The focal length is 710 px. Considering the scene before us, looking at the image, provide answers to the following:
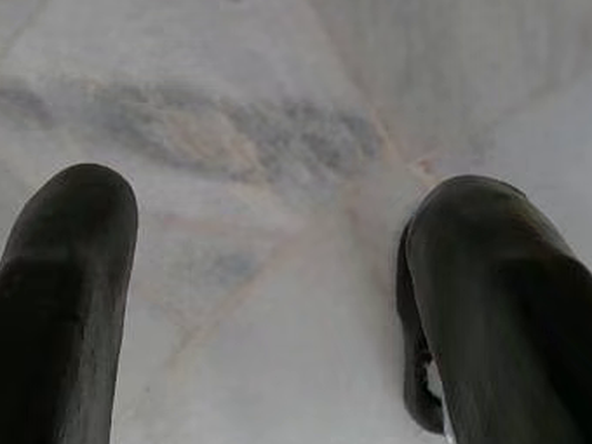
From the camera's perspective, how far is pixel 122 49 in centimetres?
64.8

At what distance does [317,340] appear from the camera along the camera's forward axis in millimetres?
668

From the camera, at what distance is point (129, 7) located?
0.645 meters

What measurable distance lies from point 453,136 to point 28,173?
39.9cm

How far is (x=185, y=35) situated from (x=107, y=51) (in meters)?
0.076

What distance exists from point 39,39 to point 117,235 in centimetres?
62.5

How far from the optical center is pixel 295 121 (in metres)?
0.652

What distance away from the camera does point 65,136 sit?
25.83 inches

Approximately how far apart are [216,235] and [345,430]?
217mm

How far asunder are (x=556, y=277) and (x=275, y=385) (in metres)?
0.616

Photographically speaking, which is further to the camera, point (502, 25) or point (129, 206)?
point (502, 25)

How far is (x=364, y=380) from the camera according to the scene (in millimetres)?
671

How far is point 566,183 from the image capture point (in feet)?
2.157

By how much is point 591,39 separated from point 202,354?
452mm

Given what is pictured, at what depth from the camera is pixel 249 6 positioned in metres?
0.644

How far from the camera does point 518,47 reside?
0.648 m

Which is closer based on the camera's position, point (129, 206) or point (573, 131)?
point (129, 206)

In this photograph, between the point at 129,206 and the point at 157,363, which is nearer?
the point at 129,206

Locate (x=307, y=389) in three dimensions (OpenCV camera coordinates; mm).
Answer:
(9, 155, 672)

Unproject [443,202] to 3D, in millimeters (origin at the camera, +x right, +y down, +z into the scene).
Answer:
(20, -3, 100)

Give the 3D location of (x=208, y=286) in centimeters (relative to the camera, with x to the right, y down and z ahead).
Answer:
(-8.4, 6.0, 66.5)
